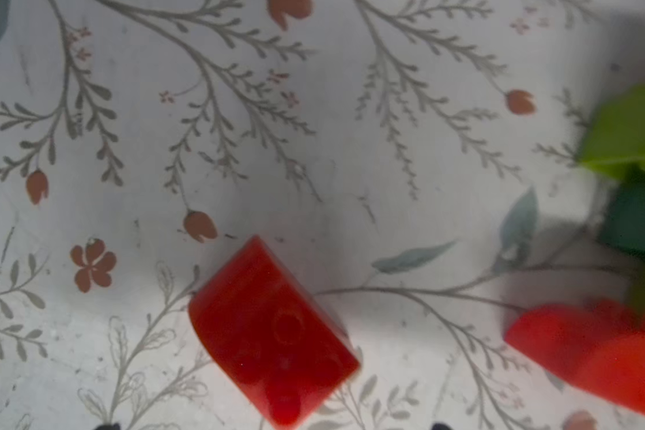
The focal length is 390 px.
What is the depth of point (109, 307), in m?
0.136
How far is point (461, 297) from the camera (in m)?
0.131
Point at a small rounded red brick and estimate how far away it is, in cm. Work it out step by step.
Position in the image: (270, 336)
Edge pixels: (214, 276), (327, 398)
Size in the image = sqrt((327 - 214)^2 + (398 - 276)^2) = 166 px
Physical size: about 4.9 cm
Distance = focal length * physical size / size in the image = 390 * 4.9 / 166 = 11.5 cm
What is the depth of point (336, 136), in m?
0.128
